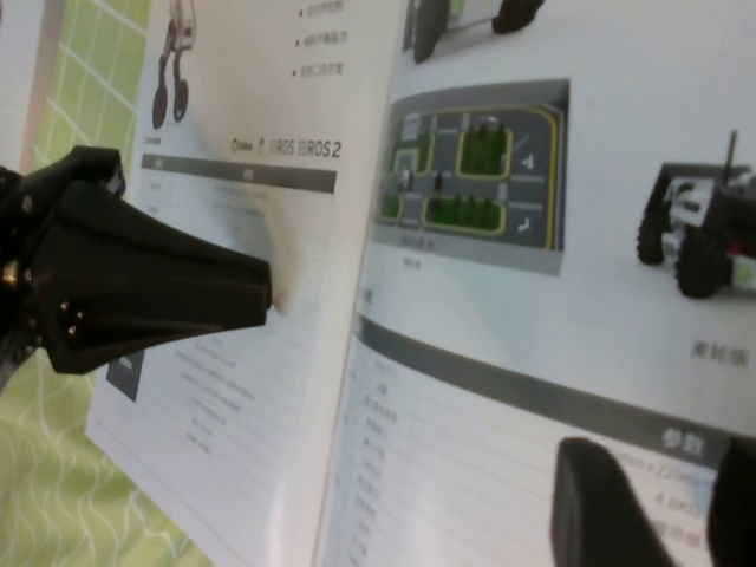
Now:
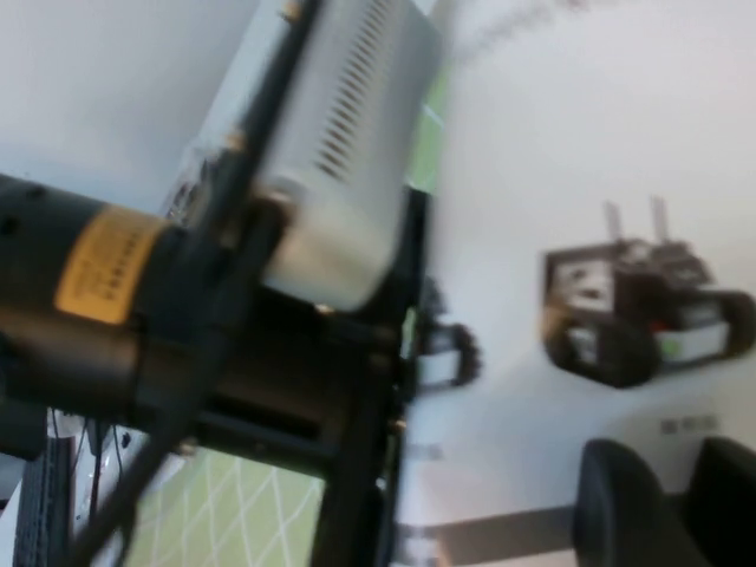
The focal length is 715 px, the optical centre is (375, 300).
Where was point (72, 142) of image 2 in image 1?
out of view
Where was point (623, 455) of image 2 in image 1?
on the gripper
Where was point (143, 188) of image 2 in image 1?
out of view
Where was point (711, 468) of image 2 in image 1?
on the gripper
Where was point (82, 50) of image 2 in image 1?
out of view
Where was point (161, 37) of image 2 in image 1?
out of view
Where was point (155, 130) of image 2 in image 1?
out of view
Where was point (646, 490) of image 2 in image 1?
on the gripper
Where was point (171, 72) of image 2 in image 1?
out of view
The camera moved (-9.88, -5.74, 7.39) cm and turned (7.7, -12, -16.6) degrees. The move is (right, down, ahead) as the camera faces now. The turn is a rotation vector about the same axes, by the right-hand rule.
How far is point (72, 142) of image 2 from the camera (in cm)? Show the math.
In image 1: out of view, so can't triangulate
Depth ~ 90.2 cm
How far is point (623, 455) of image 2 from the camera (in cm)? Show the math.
In image 1: it moves with the camera, so can't triangulate
Depth ~ 10.8 cm
